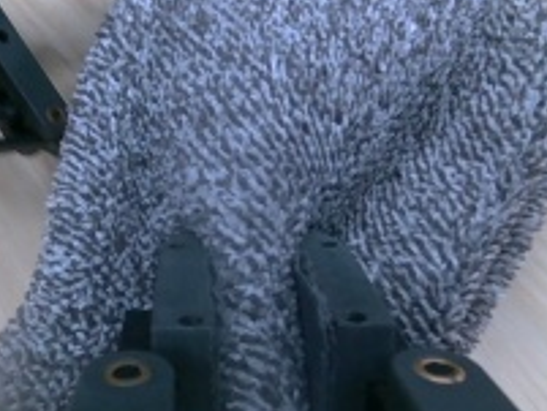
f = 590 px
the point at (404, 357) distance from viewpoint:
7.4 cm.
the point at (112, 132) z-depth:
10.0 cm.
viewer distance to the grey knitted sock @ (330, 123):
10.1 cm.
